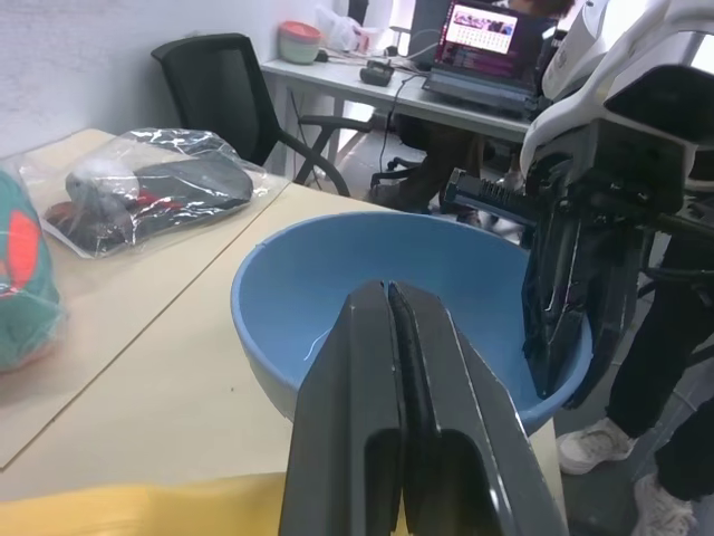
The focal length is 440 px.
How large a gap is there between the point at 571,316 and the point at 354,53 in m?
1.493

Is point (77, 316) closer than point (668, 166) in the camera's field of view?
No

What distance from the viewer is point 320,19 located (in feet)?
4.452

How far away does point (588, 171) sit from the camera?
163 mm

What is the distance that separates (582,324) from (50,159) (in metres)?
0.776

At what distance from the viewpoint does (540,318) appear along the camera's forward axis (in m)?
0.157

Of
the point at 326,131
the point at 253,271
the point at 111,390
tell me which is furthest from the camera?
the point at 326,131

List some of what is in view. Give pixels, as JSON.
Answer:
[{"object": "bowl", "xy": [322, 269]}]

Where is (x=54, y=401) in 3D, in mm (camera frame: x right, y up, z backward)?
(-228, -100, -329)

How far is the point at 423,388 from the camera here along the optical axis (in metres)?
0.062

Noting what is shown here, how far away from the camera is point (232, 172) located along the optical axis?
2.021 feet

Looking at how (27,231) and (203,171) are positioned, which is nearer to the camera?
(27,231)

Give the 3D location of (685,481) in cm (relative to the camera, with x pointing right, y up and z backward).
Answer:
(72.1, -46.4, -95.1)

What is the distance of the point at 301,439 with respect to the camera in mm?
62

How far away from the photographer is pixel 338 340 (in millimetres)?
71

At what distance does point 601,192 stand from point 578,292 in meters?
0.041

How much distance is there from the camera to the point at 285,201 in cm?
64.5

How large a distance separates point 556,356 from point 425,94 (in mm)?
1151
